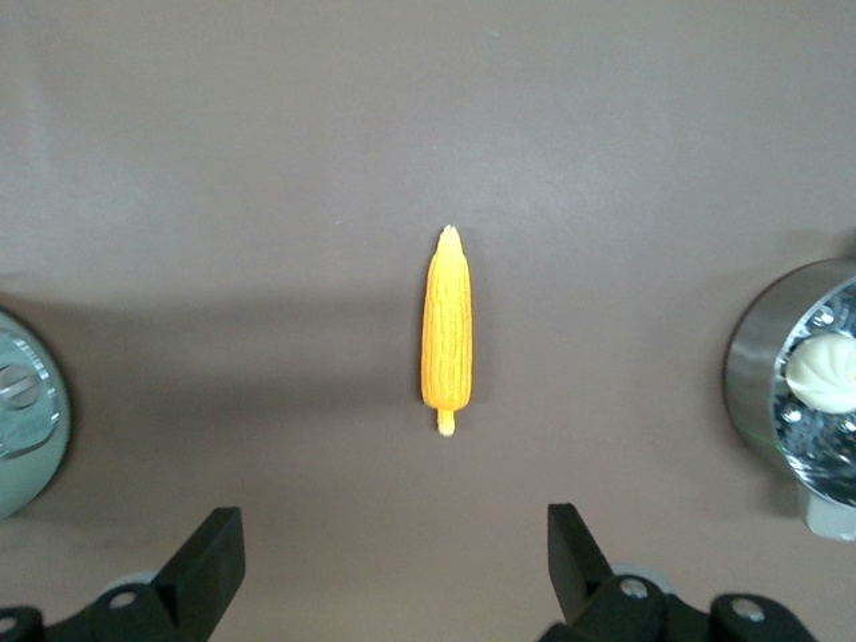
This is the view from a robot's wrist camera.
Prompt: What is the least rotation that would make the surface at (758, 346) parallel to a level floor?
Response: 87°

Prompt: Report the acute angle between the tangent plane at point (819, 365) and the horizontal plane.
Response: 43°

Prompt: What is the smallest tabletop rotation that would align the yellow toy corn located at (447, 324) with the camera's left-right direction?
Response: 90°

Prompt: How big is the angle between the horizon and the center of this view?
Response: 80°

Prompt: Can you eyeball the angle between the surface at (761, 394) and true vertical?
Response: 6°

